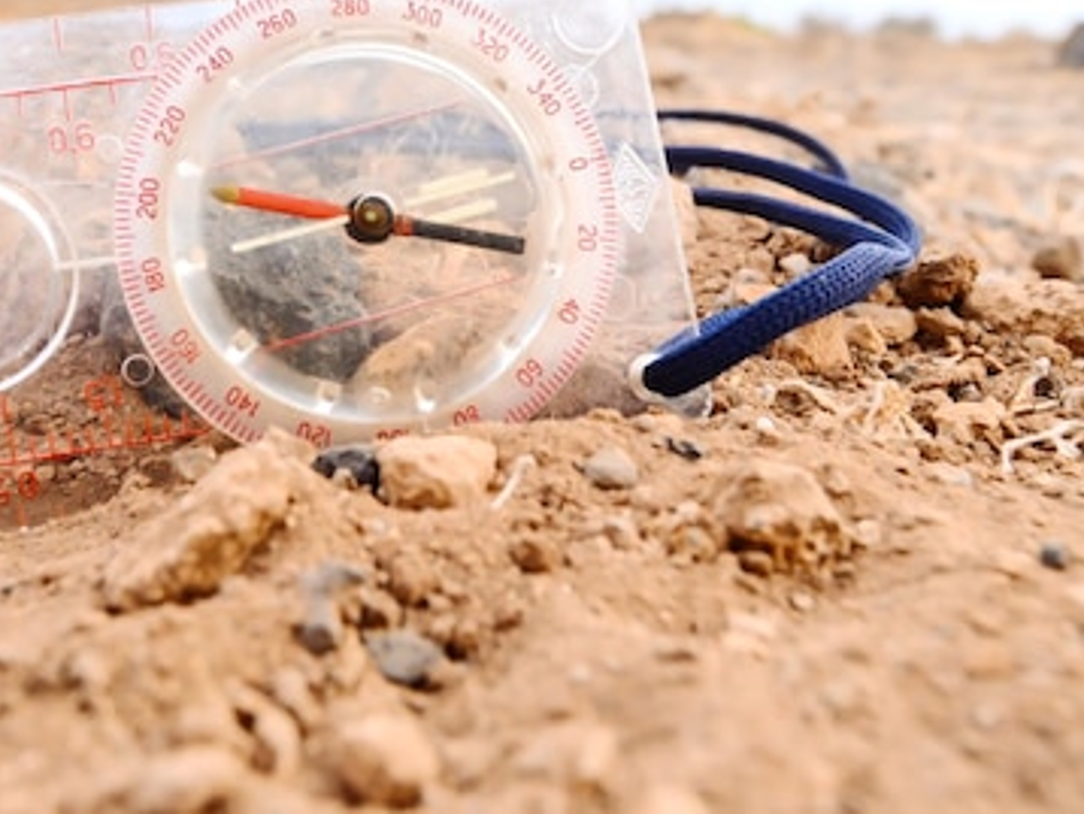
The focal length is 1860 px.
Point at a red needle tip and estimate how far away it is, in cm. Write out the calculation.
Location: (280, 204)
Opposite edges: (210, 192), (346, 213)
Size in pixels = sqrt((346 - 210)^2 + (213 - 192)^2) = 138 px
Physical size ≈ 1.4 cm
Distance from the camera = focal length * physical size / size in pixels = 1860 * 1.4 / 138 = 18.9 cm
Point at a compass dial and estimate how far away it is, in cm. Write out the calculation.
Location: (364, 219)
Opposite edges: (116, 207), (613, 225)
Size in pixels = sqrt((613 - 116)^2 + (225 - 207)^2) = 497 px
Physical size ≈ 5.3 cm
Distance from the camera = focal length * physical size / size in pixels = 1860 * 5.3 / 497 = 19.8 cm
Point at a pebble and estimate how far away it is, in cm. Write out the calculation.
Location: (204, 531)
Opposite edges: (107, 606), (292, 461)
Size in pixels = sqrt((292 - 107)^2 + (606 - 461)^2) = 235 px
Physical size ≈ 2.0 cm
Distance from the camera = focal length * physical size / size in pixels = 1860 * 2.0 / 235 = 15.8 cm
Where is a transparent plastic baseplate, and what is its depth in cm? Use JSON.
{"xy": [10, 246], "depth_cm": 19.9}
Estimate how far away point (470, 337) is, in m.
0.196
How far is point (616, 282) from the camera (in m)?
0.200
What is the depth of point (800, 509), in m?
0.162
